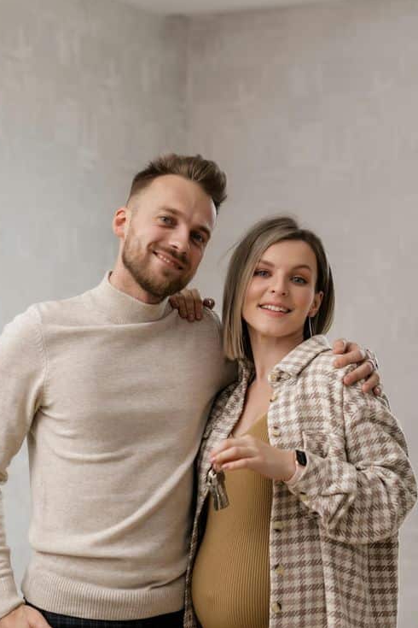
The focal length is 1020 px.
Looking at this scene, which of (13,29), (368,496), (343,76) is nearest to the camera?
(368,496)

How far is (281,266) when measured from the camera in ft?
6.34

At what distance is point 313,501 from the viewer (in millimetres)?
1654

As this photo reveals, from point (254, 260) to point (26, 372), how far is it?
0.48 m

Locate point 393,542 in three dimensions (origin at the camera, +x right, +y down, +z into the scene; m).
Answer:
(0.34, 0.42, 1.86)

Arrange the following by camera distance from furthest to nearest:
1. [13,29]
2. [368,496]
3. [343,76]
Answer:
[343,76]
[13,29]
[368,496]

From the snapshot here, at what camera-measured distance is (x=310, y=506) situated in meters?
1.66

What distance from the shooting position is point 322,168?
362 cm

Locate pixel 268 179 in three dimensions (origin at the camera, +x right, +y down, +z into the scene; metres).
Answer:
(0.22, -0.49, 3.71)

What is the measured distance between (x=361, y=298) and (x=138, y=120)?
101 centimetres

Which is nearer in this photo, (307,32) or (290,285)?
(290,285)

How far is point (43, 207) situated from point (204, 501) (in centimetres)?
156

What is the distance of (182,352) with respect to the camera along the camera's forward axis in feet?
6.57

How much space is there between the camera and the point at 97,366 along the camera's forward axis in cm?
188

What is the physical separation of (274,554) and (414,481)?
0.91ft

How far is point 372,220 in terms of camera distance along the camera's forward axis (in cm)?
354

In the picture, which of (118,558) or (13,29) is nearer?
(118,558)

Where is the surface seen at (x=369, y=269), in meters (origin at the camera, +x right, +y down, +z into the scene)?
(0.56, -0.15, 3.54)

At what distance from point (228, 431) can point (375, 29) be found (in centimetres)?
208

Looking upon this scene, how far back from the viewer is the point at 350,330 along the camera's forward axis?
354 centimetres

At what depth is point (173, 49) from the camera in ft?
12.5

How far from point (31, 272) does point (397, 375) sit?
1.28 metres

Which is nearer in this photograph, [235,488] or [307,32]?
[235,488]
